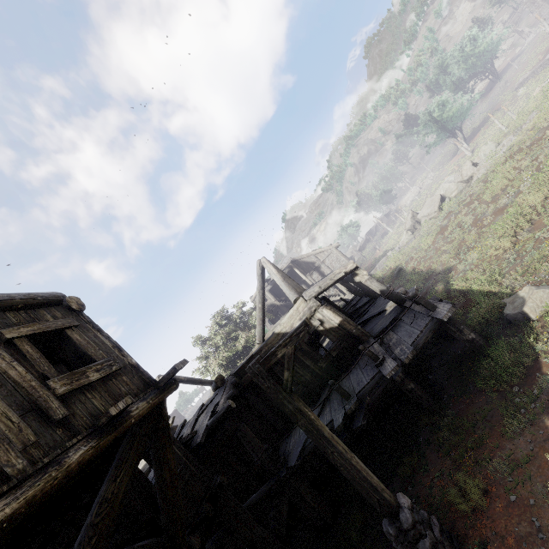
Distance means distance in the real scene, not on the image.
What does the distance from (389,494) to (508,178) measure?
17.1 meters

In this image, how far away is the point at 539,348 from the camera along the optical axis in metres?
6.36

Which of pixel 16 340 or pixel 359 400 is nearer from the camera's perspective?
pixel 16 340

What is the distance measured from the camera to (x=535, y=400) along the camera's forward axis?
18.3 ft

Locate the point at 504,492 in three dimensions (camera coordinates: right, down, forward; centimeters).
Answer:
(404, 383, 482)

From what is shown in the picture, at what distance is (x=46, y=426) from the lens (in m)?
3.65

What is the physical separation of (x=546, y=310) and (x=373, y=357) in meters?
4.49

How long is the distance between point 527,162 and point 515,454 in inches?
594

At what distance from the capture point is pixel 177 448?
7.91 meters

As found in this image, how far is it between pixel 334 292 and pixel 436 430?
2740cm

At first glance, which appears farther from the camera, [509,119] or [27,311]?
[509,119]

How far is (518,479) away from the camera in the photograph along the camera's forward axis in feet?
15.6

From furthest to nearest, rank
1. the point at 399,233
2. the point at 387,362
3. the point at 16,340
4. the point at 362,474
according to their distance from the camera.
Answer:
the point at 399,233 → the point at 387,362 → the point at 362,474 → the point at 16,340

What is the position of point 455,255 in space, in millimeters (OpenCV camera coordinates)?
(9451, -1010, 14367)

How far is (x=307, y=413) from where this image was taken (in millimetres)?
5059

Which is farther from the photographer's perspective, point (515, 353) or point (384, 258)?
point (384, 258)

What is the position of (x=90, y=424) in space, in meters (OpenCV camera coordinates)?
(-2.75, 2.23, 4.10)

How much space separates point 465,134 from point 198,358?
72.6 meters

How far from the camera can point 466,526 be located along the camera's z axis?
4.93m

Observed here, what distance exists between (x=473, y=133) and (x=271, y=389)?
212 ft

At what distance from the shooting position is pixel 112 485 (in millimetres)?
4203

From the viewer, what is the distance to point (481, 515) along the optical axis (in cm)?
483

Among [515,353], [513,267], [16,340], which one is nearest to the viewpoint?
[16,340]
